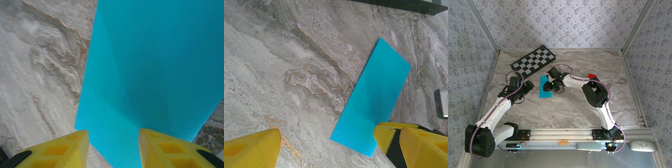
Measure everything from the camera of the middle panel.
Let me know the depth of the surface at (x=311, y=143). Answer in a sentence.
I'd estimate 19.2cm.
The surface at (x=323, y=140): less than 10cm from camera?
no
How much distance separates the camera from the paper located at (x=374, y=101)? Answer in a sentence.
That's 24.7cm.
How far into the scene is the surface at (x=296, y=62), counting from the camera? Answer in a sentence.
That's 18.0cm.
